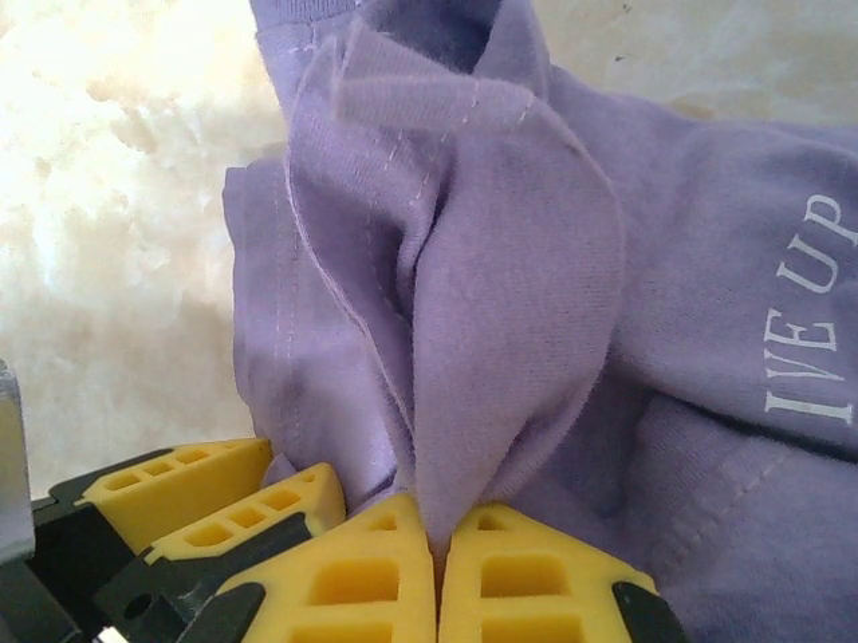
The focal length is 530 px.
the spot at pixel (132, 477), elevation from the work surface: 0.049 m
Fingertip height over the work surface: 0.084 m
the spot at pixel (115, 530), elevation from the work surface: 0.063 m
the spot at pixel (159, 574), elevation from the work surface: 0.081 m
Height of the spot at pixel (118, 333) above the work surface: 0.000 m
